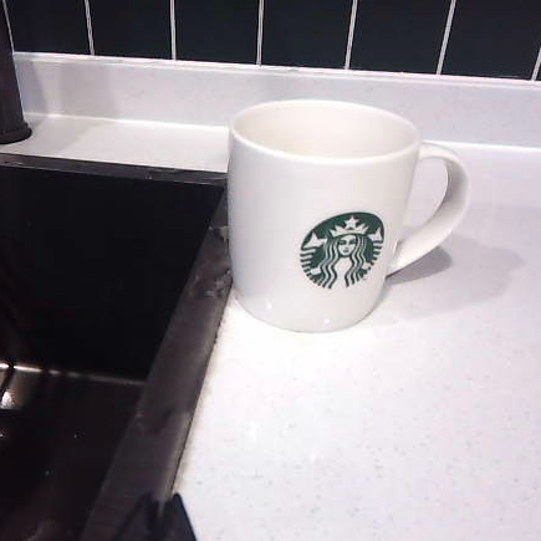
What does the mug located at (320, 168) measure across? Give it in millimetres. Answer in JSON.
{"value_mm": 123}
